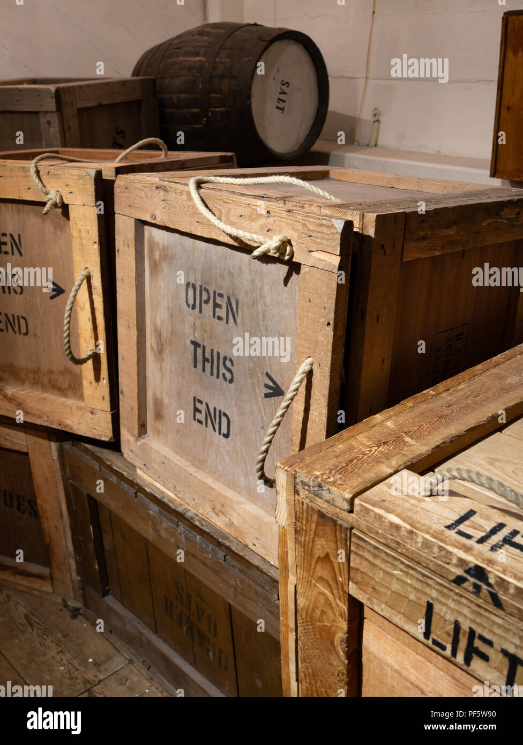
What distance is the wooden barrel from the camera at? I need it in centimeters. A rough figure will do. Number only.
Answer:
333
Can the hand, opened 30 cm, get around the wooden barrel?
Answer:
No
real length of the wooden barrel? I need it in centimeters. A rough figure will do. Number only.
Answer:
79
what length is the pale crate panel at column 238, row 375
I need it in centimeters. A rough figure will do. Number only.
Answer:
57
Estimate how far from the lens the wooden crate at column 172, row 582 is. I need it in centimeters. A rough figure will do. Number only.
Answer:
238
